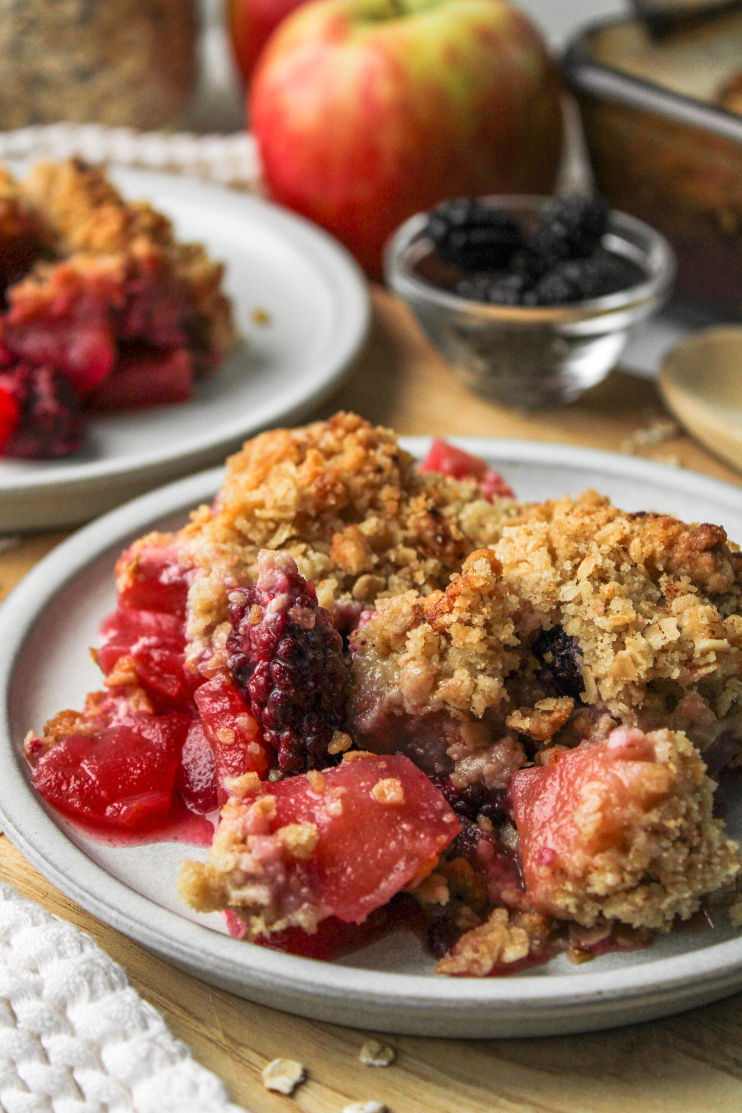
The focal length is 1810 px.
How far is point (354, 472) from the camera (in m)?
0.335
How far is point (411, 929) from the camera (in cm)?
28.5
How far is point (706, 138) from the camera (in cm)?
47.7
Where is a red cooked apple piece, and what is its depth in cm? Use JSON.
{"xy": [322, 845], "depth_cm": 27.8}
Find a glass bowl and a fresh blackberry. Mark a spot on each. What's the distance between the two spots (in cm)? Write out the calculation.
Glass bowl: at (526, 332), depth ≈ 44.5 cm
Fresh blackberry: at (287, 664), depth ≈ 29.1 cm
Gap across the image ≈ 8.9 cm
Depth gap = 44.5 - 29.1 = 15.4 cm
Distance = √(gap across the image² + depth gap²) = √(8.9² + 15.4²) = 17.8 cm
